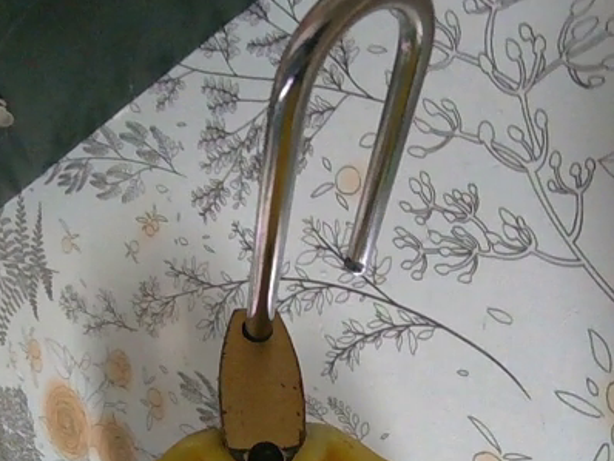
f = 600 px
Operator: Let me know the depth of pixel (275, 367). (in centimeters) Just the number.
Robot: 9.3
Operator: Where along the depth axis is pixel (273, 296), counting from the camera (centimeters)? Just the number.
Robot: 9.2
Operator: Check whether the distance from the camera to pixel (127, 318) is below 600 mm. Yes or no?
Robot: Yes.
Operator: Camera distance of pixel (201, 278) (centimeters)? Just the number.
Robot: 22.8
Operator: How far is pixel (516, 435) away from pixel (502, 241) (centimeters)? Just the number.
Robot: 5.1
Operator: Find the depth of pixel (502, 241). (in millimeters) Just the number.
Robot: 161
